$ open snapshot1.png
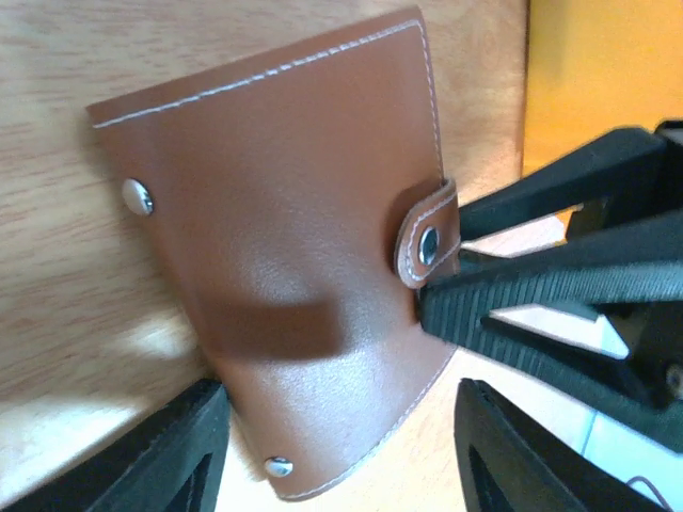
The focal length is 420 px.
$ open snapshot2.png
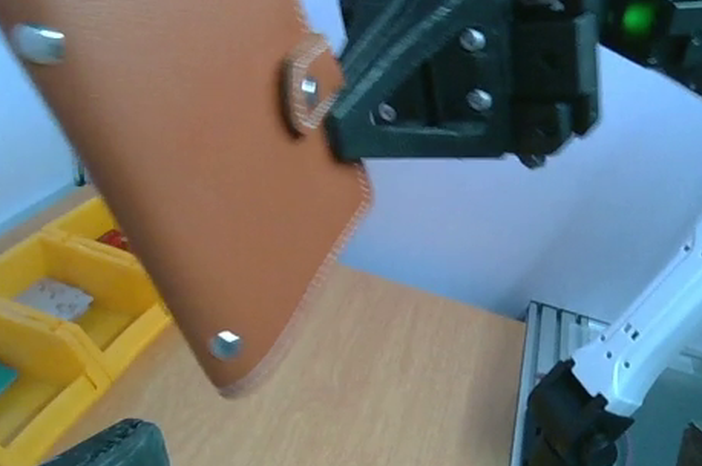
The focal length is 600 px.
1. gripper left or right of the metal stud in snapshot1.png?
right
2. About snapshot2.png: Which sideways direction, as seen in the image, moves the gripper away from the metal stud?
right
